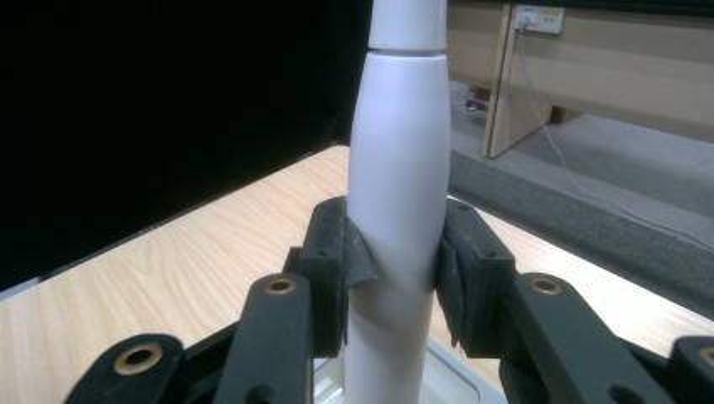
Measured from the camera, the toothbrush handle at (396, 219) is 8.7 centimeters away.
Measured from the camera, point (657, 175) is 163.4 centimeters away.
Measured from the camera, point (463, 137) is 200.6 centimeters away.
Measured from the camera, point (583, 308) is 6.3 centimeters away.
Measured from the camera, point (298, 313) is 6.2 centimeters away.
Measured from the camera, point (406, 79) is 7.5 centimeters away.
